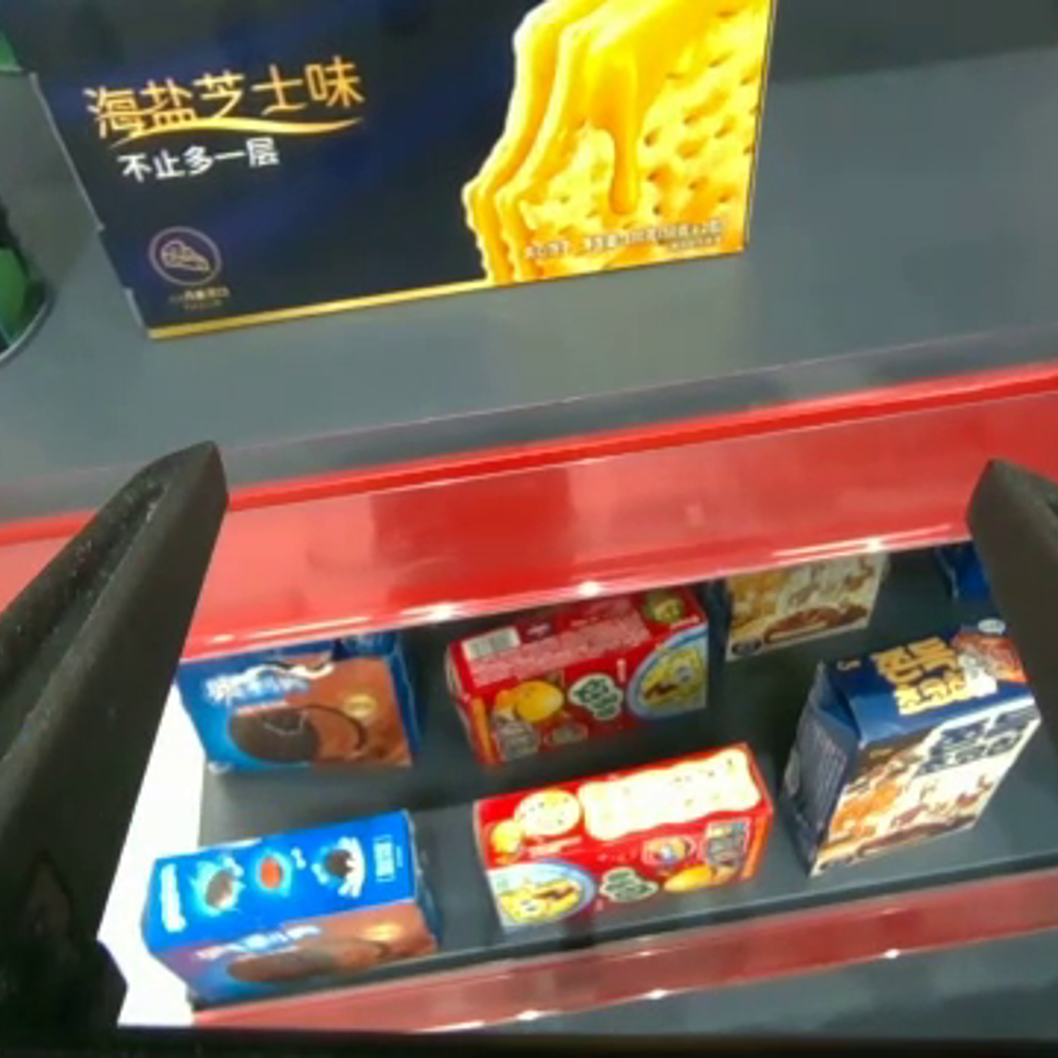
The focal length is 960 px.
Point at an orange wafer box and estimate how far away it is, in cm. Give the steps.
Position in the image: (595, 841)
Endpoints: (486, 867), (770, 806)
Size in the image = √((770 − 486)² + (867 − 806)²) = 290 px
Physical size ≈ 12.9 cm
Depth = focal length × physical size ÷ size in the image = 960 × 12.9 ÷ 290 = 42.7 cm
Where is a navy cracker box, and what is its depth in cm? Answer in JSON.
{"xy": [556, 142], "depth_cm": 19.8}
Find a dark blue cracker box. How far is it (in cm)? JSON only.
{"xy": [289, 909], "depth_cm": 40.5}
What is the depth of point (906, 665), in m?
0.394
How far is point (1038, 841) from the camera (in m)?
0.467
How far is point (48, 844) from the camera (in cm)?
7.9
